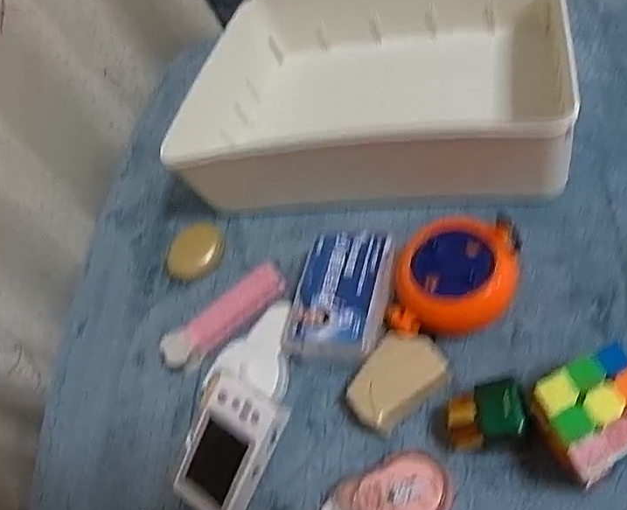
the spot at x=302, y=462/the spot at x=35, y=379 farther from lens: The spot at x=35, y=379
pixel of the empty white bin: x=388, y=94
